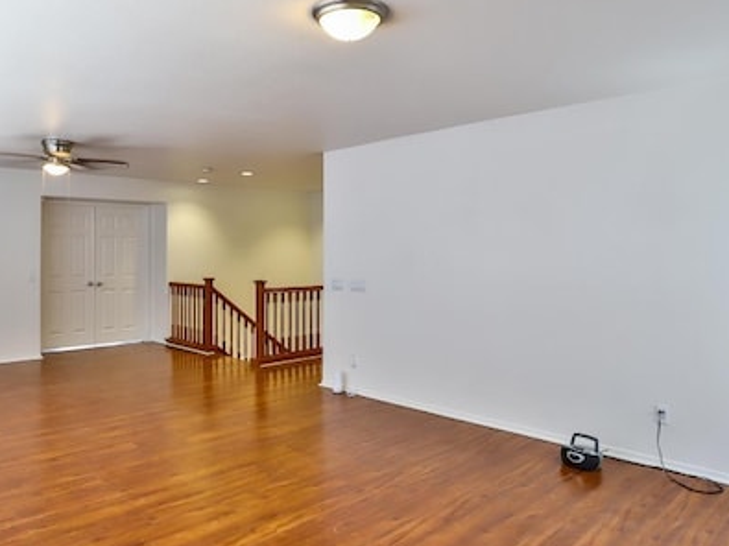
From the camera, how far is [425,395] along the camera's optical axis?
212 inches

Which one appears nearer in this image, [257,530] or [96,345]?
[257,530]

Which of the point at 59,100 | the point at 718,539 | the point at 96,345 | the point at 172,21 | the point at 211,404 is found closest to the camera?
the point at 172,21

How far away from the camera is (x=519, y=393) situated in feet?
15.6

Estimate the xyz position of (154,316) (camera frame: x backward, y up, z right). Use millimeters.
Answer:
(-8741, -642, -3122)

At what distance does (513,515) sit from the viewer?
3.31 metres

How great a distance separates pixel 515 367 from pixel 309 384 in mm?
2350

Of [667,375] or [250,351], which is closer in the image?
[667,375]

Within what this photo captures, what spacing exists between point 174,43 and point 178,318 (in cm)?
628

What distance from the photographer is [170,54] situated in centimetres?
299

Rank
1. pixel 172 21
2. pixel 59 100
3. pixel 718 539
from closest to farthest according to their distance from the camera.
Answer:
pixel 172 21 → pixel 718 539 → pixel 59 100

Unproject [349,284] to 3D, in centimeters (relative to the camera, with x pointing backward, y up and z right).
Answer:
(-597, -12, -16)

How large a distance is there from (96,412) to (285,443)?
182 cm

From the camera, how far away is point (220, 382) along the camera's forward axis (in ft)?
20.7

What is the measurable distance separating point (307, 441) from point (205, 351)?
13.0ft

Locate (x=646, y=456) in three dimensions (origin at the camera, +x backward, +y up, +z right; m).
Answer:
(-4.15, -1.18, 1.81)

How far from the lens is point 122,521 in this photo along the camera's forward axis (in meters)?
3.03

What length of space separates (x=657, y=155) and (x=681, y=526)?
86.2 inches

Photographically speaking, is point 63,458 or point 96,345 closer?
point 63,458

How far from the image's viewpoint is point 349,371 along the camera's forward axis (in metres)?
5.99

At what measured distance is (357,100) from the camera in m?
4.06

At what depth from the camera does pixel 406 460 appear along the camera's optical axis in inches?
162

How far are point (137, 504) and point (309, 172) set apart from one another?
5.10 m
